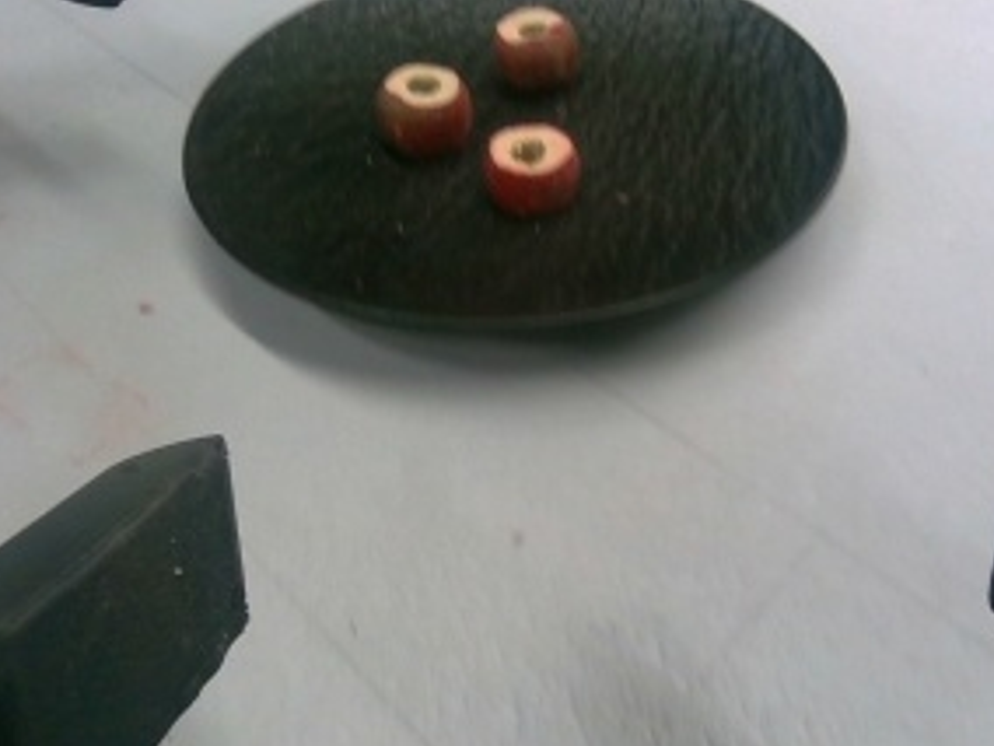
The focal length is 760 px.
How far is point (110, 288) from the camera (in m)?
0.232
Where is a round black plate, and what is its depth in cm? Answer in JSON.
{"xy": [701, 110], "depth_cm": 25.5}
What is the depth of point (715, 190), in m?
0.225
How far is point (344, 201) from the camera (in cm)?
23.5
